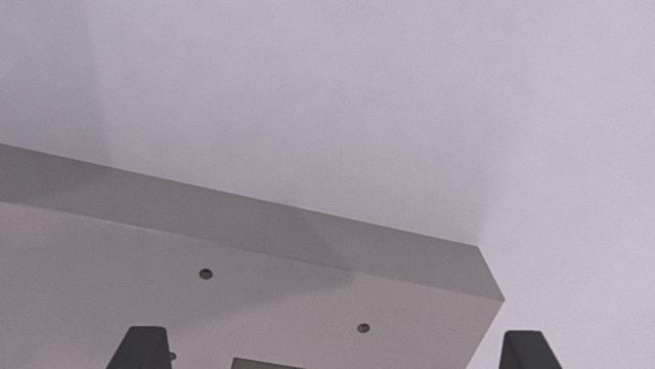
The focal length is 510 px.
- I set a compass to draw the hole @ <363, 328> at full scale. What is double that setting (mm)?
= 4
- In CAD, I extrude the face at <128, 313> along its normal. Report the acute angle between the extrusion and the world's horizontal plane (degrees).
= 90
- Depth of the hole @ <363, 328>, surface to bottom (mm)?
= 3
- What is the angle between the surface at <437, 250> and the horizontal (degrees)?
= 90
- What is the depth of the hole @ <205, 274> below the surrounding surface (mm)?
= 4
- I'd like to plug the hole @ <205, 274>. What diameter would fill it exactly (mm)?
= 4
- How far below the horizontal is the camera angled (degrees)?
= 61
